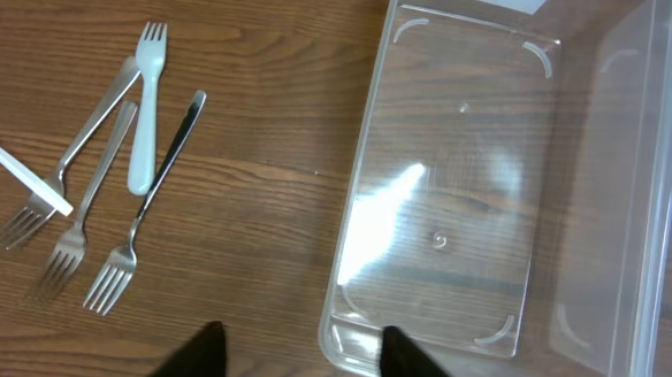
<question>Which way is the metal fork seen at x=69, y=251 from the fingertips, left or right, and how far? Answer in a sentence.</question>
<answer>The arm's lateral step to align the jaws with the metal fork seen at x=69, y=251 is 195 mm left.</answer>
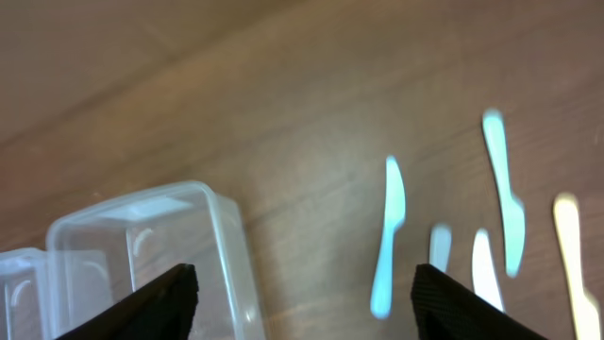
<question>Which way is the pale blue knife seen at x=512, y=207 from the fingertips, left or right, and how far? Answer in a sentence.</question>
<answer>The arm's lateral step to align the jaws with the pale blue knife seen at x=512, y=207 is 228 mm right.</answer>
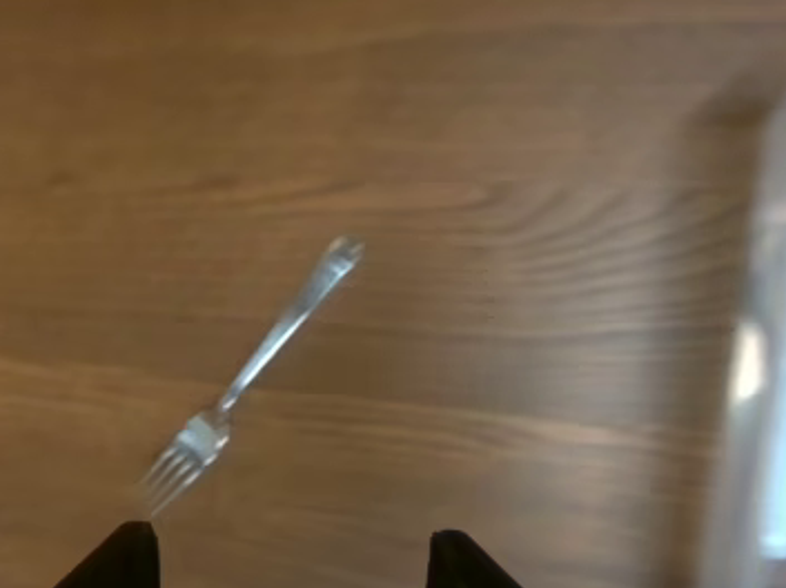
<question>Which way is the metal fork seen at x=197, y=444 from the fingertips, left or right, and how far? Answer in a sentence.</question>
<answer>The arm's lateral step to align the jaws with the metal fork seen at x=197, y=444 is 58 mm left.</answer>
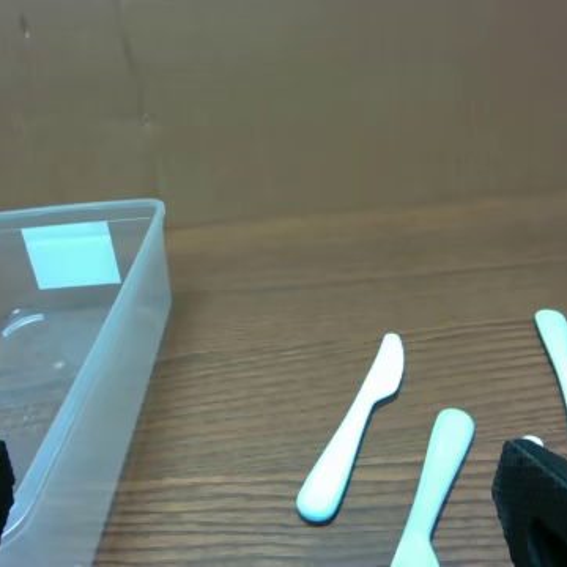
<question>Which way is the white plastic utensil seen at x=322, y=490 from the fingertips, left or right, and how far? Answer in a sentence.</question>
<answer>The arm's lateral step to align the jaws with the white plastic utensil seen at x=322, y=490 is 42 mm right.</answer>
